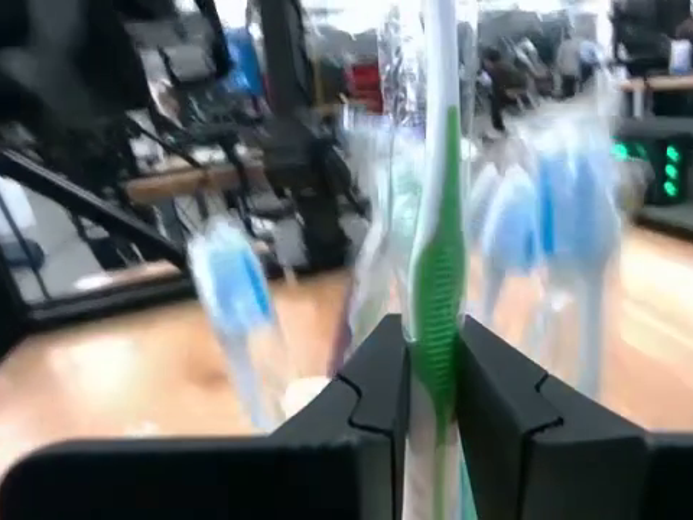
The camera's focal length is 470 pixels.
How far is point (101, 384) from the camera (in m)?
0.392
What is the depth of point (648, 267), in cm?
45.7
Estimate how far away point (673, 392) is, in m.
0.288
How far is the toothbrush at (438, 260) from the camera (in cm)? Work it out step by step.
True span ≈ 1.0 cm
Opposite edges: (411, 259), (463, 261)
Span in the image = √((463 − 411)² + (261 − 259)²) = 52 px
Distance from the camera = focal length × true span ÷ span in the image = 470 × 1.0 ÷ 52 = 9.0 cm
